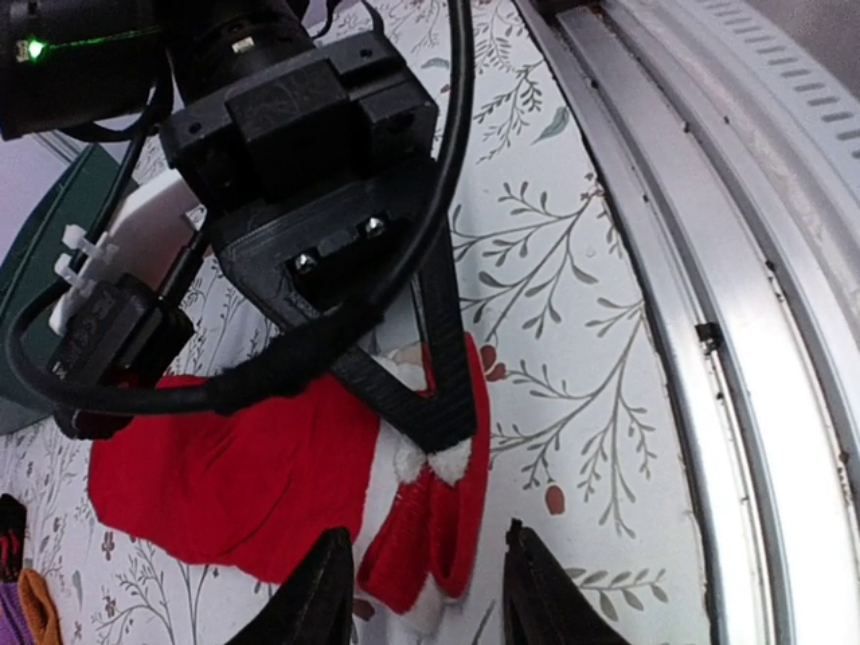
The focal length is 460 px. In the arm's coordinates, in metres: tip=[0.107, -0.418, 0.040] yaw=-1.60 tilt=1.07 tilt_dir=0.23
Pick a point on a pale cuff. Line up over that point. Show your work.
Pale cuff: pixel (423, 614)
Spot straight below the gripper: (467, 552)
Error right in the image: about -0.012 m
Error up in the image: about -0.017 m
Image right, in the arm's axes = (cos(yaw), sin(yaw)) = (cos(-1.60), sin(-1.60)) = (-0.029, -1.000)
Image up, in the arm's axes = (-sin(yaw), cos(yaw)) = (1.000, -0.029)
Move = error right * image right + error up * image up = -0.012 * (-0.029, -1.000) + (-0.017) * (1.000, -0.029) = (-0.017, 0.012) m
New position = tip + move = (0.107, -0.418) + (-0.017, 0.012) = (0.090, -0.406) m
Distance to move = sqrt((-0.017)^2 + 0.012^2) = 0.021 m
Lined up before moving (within 0.02 m)? 0.021 >= 0.02, so no
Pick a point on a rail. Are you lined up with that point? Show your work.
Rail: pixel (724, 309)
Spot straight below the gripper: (467, 552)
Error right in the image: about 0.085 m
Error up in the image: about 0.059 m
Image right, in the arm's axes = (cos(yaw), sin(yaw)) = (cos(-1.60), sin(-1.60)) = (-0.029, -1.000)
Image up, in the arm's axes = (-sin(yaw), cos(yaw)) = (1.000, -0.029)
Move = error right * image right + error up * image up = 0.085 * (-0.029, -1.000) + 0.059 * (1.000, -0.029) = (0.057, -0.087) m
New position = tip + move = (0.107, -0.418) + (0.057, -0.087) = (0.164, -0.505) m
Distance to move = sqrt(0.057^2 + (-0.087)^2) = 0.104 m
Lined up (within 0.02 m)? 0.104 >= 0.02, so no
